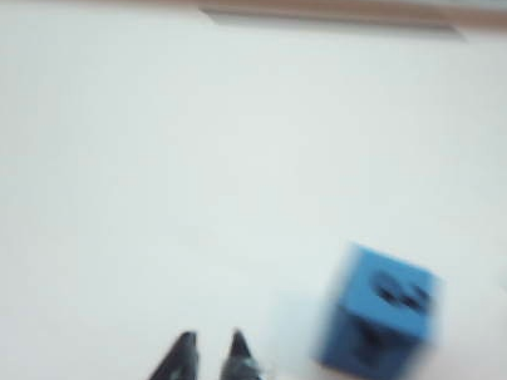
**Which side border of the image, right or left, has less space between it and the blue block @ (379, 320)?**
right

**Viewed in portrait after an anticlockwise quarter-turn, does the blue block @ (379, 320) lie toward the bottom or top?**
top

